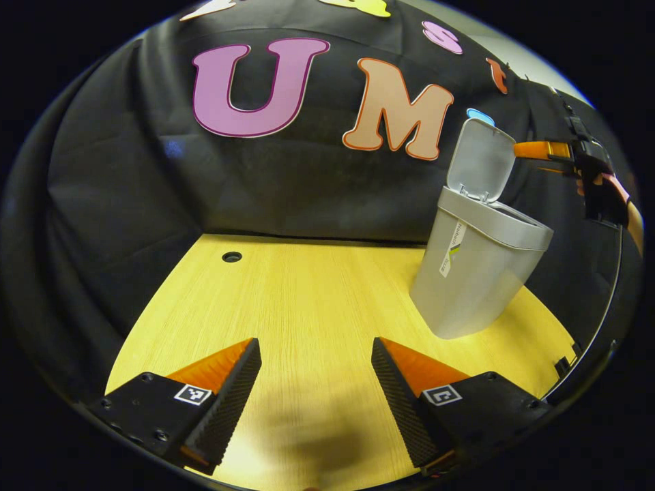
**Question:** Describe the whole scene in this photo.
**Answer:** A wrist or hand-held camera looks over a light wooden table with a grey bin on it, and two black and orange gripper fingers reach in from the bottom. Behind the table hangs a black cloth decorated with colourful cut-out letters. Another black and orange device is at the right, near the bin's lid.

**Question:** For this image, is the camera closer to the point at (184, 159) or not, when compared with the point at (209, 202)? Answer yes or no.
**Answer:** yes

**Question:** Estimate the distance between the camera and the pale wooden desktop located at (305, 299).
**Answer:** 43.7 centimetres

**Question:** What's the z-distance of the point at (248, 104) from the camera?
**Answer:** 36.0 centimetres

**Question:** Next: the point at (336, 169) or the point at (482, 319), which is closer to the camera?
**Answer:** the point at (482, 319)

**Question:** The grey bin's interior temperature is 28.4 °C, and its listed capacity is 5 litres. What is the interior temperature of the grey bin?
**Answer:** The interior temperature of the grey bin is 28.4 °C.

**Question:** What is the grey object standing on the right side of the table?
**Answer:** It is a small plastic bin with a hinged lid.

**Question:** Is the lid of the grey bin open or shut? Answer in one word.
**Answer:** Open

